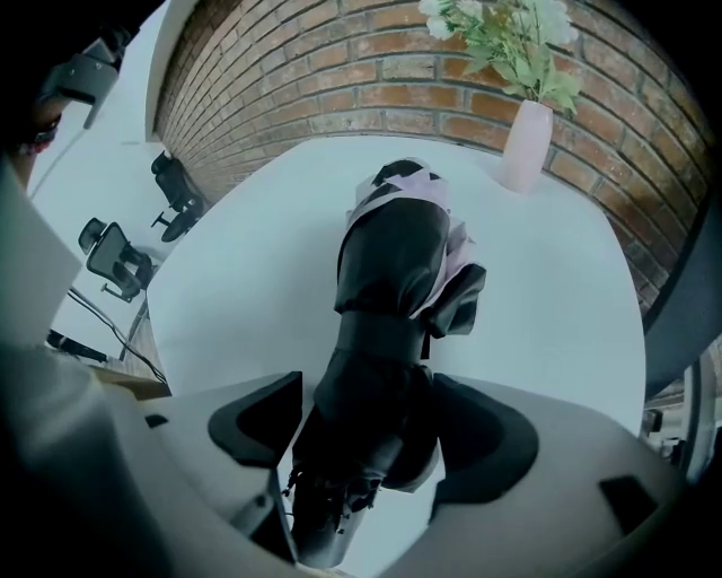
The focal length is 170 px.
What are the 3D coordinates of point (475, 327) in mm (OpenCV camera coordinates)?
(84, 29, 113)

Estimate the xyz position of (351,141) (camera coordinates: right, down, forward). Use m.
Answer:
(-0.029, -0.365, 0.341)

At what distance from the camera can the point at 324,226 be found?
191mm

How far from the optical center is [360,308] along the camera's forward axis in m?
0.10

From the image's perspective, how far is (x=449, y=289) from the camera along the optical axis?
0.10 meters

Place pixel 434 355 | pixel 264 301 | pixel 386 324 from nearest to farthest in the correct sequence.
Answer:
pixel 386 324 → pixel 434 355 → pixel 264 301

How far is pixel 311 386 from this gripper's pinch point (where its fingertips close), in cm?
3.8

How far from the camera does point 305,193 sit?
23.9 cm

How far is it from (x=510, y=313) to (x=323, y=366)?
15.4 centimetres

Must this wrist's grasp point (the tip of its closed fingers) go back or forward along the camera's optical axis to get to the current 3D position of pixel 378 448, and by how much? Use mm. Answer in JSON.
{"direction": "back", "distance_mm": 38}

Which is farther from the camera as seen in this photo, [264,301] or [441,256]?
[264,301]

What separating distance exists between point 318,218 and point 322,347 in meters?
0.16

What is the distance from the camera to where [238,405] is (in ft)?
0.21

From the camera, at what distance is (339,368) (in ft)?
0.28

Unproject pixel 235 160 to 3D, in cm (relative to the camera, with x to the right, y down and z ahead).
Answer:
(-68.6, -69.3, 65.3)

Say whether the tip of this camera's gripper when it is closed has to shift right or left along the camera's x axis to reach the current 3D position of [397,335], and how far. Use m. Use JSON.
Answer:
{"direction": "right", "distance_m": 0.025}

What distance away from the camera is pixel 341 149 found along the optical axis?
320mm

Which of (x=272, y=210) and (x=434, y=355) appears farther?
(x=272, y=210)

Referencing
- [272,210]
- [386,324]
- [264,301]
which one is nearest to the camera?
[386,324]

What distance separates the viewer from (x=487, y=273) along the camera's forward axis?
0.435 feet

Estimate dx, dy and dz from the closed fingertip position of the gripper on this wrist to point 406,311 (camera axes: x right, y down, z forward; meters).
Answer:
(0.031, -0.041, -0.014)

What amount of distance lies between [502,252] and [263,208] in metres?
0.34

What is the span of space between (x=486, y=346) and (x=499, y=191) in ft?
0.75

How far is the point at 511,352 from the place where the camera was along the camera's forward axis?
0.10 meters

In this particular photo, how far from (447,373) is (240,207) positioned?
0.40m

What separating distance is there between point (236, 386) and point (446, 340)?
190 millimetres

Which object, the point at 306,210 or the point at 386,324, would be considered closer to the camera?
the point at 386,324
